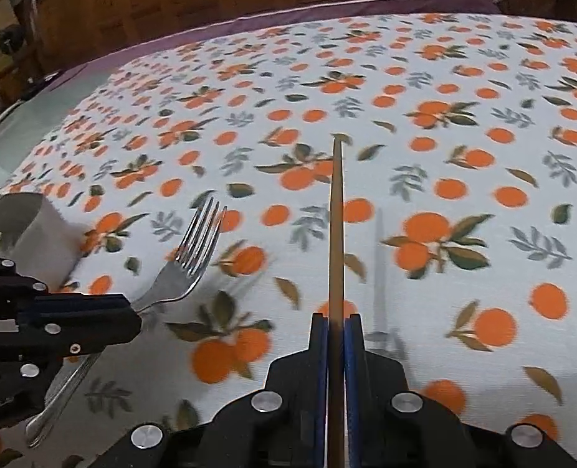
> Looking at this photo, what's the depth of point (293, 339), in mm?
Roughly 186 millimetres from the viewpoint.
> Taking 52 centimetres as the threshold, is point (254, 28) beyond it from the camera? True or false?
True.
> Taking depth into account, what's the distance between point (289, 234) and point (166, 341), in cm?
They're about 9.8 centimetres apart.
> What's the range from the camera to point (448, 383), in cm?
Close to 14.8 centimetres.
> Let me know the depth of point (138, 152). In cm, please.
The depth is 37.3 centimetres.
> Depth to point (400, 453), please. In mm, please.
About 67 millimetres from the camera.
